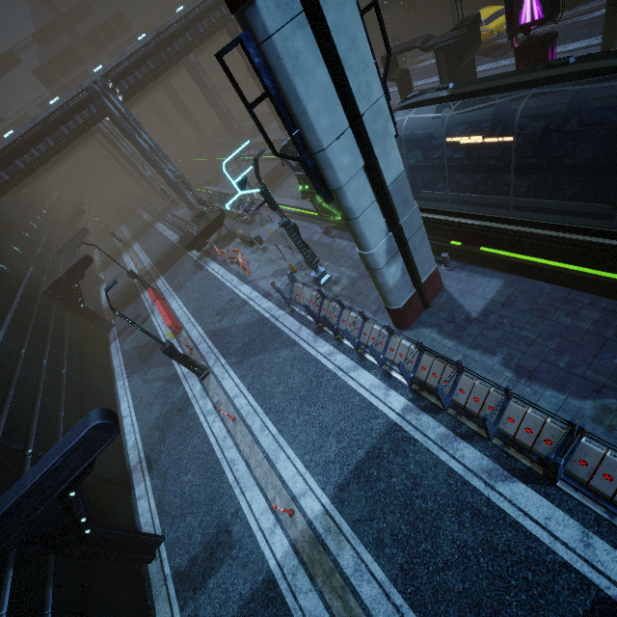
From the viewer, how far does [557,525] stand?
20.0ft

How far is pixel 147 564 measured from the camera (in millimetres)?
9906

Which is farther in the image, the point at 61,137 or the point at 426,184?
the point at 61,137

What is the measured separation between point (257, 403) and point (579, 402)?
31.4ft

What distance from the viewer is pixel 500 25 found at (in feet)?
63.8

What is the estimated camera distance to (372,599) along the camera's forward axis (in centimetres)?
676

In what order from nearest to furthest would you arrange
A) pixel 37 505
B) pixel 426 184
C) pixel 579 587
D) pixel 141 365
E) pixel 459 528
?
pixel 579 587
pixel 459 528
pixel 37 505
pixel 426 184
pixel 141 365

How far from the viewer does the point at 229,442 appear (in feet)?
37.2

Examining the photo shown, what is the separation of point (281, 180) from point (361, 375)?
77.2ft

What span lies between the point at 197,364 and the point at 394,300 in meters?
9.19

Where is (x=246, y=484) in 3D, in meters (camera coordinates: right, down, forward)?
(-2.01, 5.68, 9.95)

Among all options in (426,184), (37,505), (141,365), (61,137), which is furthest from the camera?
(61,137)

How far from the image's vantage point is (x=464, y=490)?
715 cm

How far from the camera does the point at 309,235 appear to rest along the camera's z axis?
17781 millimetres

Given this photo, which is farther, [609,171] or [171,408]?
[171,408]

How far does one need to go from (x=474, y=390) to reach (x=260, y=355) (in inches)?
334

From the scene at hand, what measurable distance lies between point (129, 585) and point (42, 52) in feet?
233

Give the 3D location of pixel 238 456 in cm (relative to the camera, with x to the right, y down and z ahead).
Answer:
(-245, 518, 1080)

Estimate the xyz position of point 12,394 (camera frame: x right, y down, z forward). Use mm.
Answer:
(-10766, 3133, 11203)

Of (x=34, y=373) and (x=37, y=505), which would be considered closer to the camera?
(x=37, y=505)

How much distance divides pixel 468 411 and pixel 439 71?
19.2 meters

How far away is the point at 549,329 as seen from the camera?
8414 millimetres

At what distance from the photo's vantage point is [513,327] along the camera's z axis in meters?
8.91
